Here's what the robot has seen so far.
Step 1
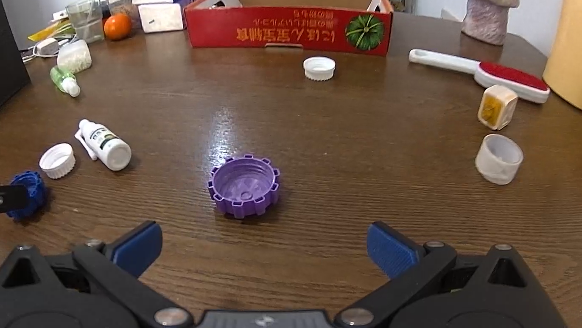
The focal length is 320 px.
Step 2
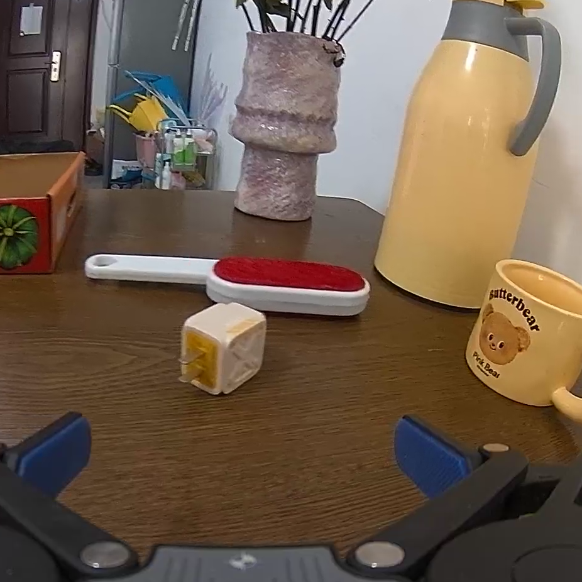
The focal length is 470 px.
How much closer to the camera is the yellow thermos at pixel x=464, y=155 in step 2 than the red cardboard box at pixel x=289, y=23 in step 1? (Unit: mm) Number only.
87
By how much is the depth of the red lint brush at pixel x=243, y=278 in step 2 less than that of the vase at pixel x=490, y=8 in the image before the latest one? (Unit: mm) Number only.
123
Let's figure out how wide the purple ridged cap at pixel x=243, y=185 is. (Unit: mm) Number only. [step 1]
53
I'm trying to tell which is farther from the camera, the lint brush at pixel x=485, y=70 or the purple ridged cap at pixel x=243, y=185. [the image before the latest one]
lint brush
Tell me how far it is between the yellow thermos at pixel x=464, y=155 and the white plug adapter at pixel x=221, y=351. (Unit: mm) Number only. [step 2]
275
